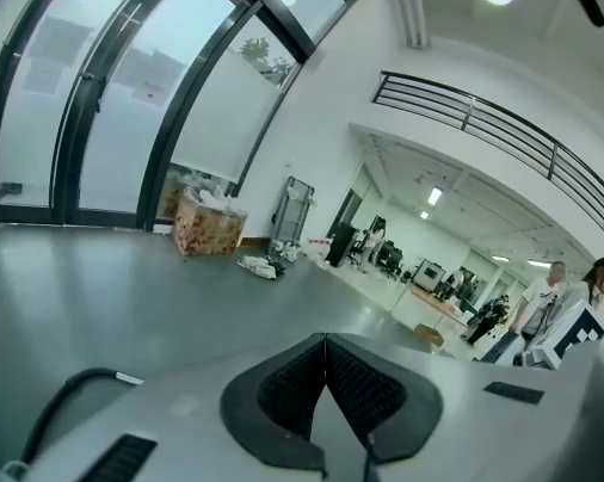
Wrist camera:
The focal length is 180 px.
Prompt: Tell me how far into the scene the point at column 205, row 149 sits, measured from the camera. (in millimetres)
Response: 1669 millimetres

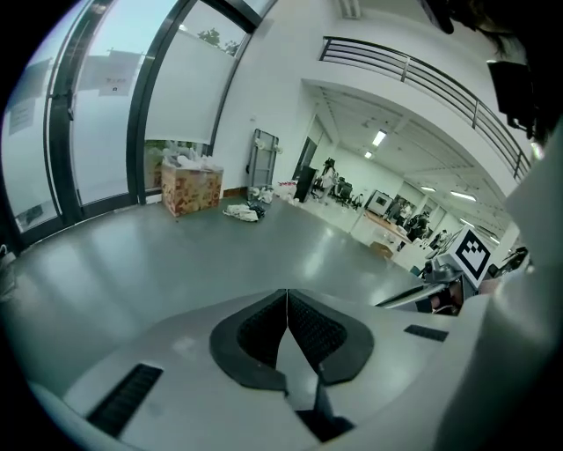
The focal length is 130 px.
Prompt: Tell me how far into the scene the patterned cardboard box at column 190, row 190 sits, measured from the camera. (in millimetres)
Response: 1186 millimetres

